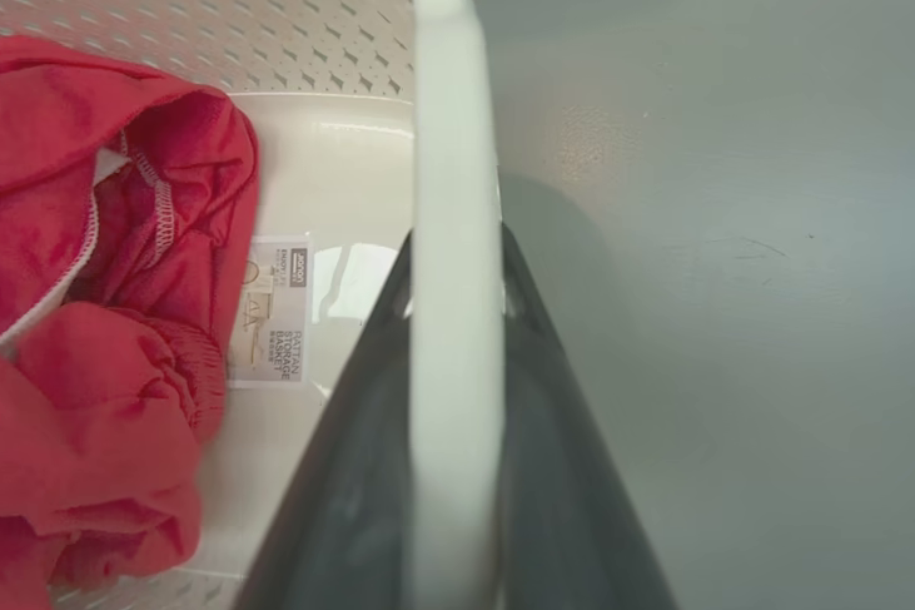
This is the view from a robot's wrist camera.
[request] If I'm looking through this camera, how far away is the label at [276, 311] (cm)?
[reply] 21.8 cm
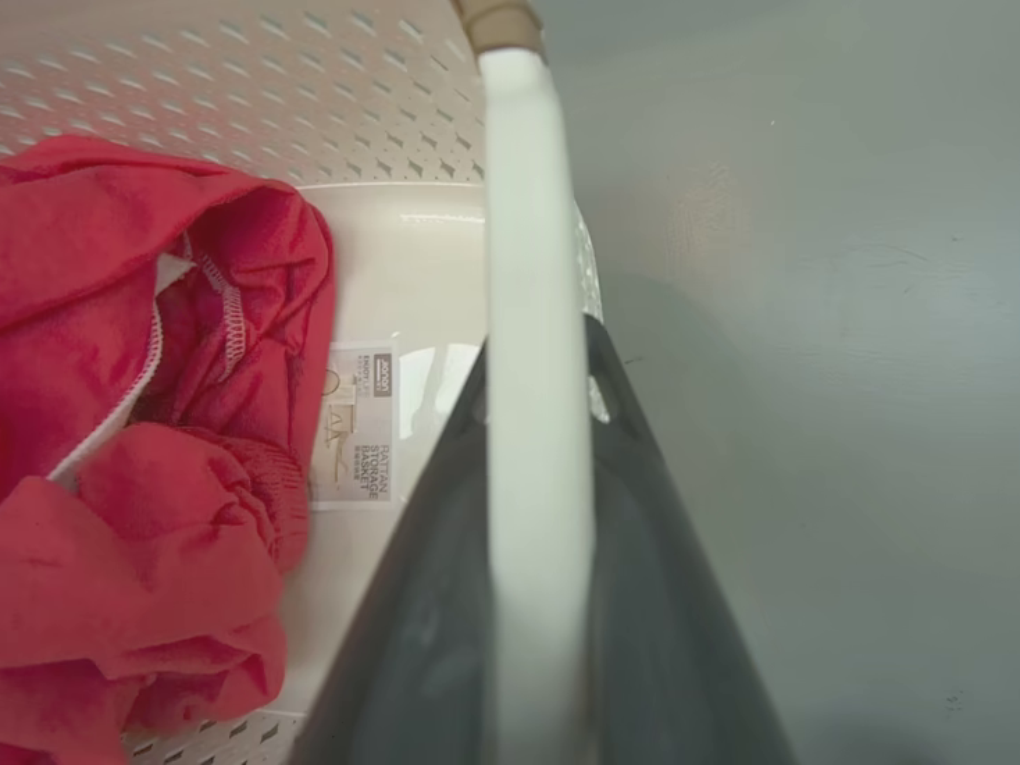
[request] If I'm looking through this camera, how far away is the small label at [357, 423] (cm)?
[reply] 22.2 cm
